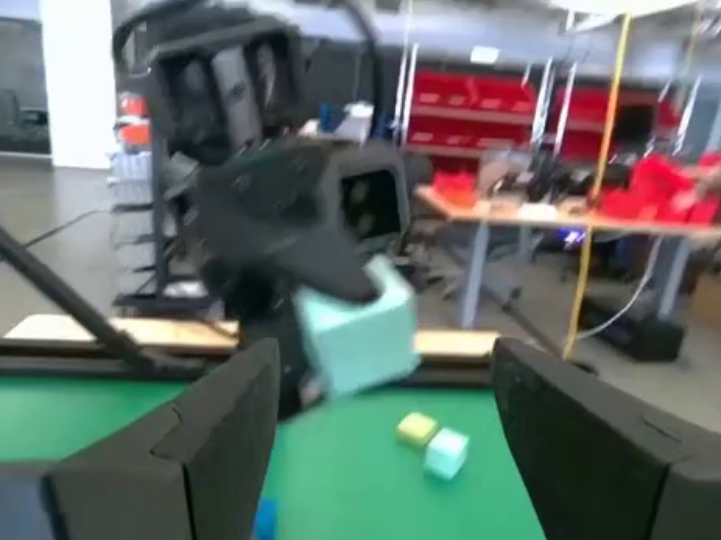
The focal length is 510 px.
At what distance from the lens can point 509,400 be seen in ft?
0.322

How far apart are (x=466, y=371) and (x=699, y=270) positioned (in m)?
3.411

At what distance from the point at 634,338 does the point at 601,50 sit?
282.6 cm

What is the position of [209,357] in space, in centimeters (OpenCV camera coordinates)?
(-19.3, 11.1, 63.1)

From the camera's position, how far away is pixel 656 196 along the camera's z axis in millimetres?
2445

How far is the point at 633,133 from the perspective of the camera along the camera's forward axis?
3.858m

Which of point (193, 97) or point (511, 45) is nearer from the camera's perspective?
point (193, 97)

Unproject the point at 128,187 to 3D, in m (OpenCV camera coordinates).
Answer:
(-1.121, -0.398, 2.369)

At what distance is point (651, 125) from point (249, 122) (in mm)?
4367

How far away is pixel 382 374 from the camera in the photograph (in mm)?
170

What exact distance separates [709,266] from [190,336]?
11.871ft

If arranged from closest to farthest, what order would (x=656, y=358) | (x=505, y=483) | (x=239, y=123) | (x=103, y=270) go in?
(x=239, y=123)
(x=505, y=483)
(x=656, y=358)
(x=103, y=270)

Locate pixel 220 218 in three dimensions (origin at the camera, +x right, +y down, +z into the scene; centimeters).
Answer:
(-5.1, -1.9, 18.0)

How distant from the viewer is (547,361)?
91 mm

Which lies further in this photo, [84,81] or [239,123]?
[84,81]

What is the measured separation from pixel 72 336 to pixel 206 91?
569mm

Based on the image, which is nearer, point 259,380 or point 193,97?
point 259,380

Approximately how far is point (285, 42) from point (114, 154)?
2.453m

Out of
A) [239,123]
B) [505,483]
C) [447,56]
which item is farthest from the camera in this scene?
[447,56]

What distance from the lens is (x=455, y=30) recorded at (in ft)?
14.009

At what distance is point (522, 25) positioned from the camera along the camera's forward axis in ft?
14.114

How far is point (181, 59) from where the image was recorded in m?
0.187

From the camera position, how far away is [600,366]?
262.5cm
